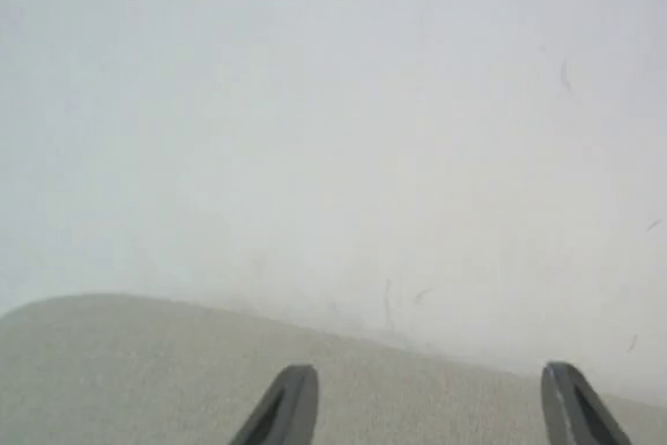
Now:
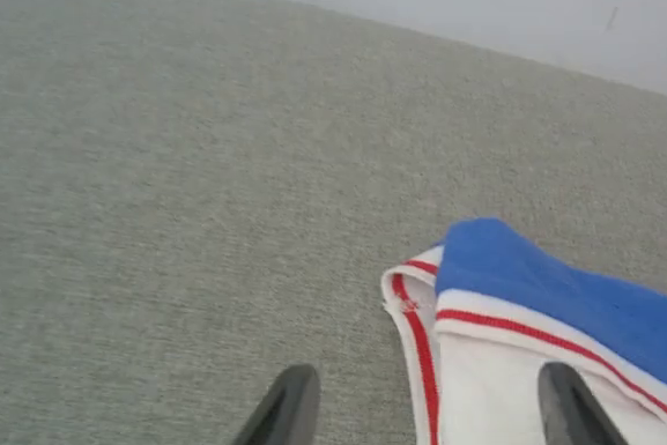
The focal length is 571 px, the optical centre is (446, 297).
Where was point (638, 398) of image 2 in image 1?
out of view
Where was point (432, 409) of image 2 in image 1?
out of view
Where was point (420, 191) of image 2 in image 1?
out of view
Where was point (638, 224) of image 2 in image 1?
out of view
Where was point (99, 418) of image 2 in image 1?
out of view
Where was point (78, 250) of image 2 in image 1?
out of view
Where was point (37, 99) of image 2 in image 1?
out of view
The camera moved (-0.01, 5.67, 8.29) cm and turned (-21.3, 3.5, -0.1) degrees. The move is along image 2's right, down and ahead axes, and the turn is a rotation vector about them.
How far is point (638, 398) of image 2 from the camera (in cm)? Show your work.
Match in image 1: out of view, so can't triangulate
Depth by eye: about 17.0 cm
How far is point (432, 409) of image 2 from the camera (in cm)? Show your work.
Match in image 1: out of view, so can't triangulate
Depth by eye: about 17.9 cm
